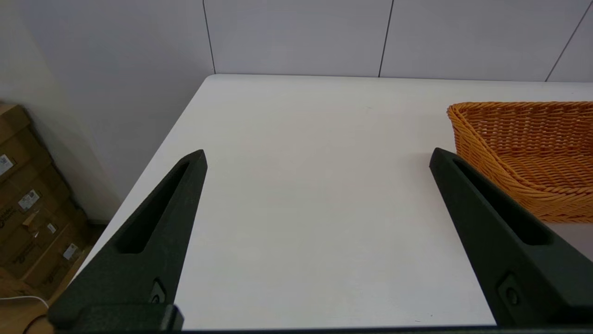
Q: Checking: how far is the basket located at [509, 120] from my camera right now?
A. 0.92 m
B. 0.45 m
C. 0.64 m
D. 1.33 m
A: B.
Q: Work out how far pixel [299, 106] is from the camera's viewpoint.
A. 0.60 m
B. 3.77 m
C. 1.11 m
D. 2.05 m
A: A.
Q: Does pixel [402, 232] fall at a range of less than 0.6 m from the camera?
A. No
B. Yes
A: B.
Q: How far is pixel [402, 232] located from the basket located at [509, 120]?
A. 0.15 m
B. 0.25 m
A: B.
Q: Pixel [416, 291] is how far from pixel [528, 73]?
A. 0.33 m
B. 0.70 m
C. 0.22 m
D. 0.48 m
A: B.
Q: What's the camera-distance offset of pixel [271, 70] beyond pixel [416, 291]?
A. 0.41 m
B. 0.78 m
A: A.
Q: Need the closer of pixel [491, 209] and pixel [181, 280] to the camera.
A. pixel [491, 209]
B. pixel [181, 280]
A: A.
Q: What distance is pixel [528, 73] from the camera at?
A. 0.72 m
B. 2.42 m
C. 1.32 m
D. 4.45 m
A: A.
